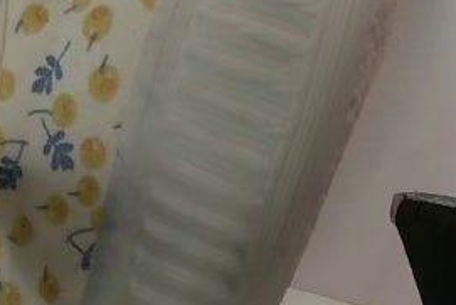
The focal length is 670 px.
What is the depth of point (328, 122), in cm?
9.3
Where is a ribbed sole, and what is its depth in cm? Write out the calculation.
Location: (261, 48)
Edge pixels: (125, 123), (323, 196)
Size in pixels = √((323 − 125)² + (196 − 123)²) = 211 px
Real size ≈ 3.1 cm
Depth = focal length × real size ÷ size in pixels = 670 × 3.1 ÷ 211 = 9.8 cm
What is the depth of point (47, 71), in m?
0.116
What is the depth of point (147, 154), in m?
0.099
